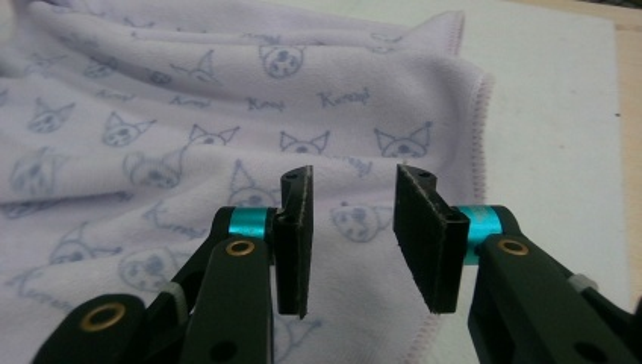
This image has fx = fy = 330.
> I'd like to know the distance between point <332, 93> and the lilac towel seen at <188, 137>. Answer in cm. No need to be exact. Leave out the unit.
9
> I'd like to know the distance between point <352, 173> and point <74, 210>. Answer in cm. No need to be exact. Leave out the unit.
15
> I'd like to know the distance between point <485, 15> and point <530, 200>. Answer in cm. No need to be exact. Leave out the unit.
19
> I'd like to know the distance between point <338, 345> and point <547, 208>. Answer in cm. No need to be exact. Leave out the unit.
11
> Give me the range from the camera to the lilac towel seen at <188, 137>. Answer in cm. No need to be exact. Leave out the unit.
19
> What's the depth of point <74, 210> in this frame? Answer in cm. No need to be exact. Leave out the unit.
17
